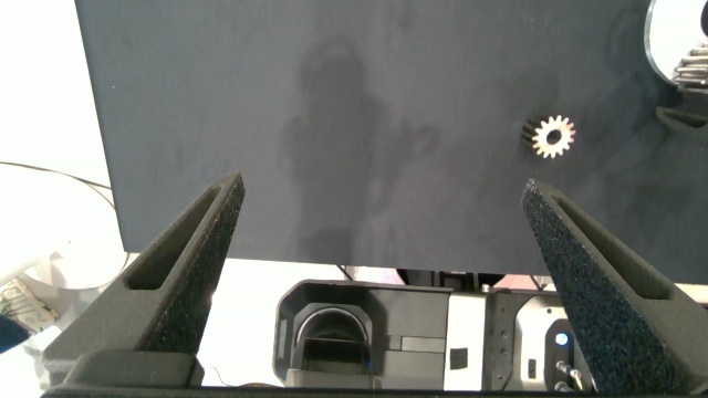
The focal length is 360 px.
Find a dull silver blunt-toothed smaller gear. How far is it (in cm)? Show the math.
Pixel: (549, 133)
Opposite edges: (546, 118), (552, 157)
Size in the image = sqrt((552 - 546)^2 + (157 - 118)^2) = 39 px
Physical size ≈ 4.0 cm
Depth = focal length * physical size / size in the image = 360 * 4.0 / 39 = 36.9 cm
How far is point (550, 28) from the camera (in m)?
0.33
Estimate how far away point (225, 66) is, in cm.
34.0
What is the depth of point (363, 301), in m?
0.48
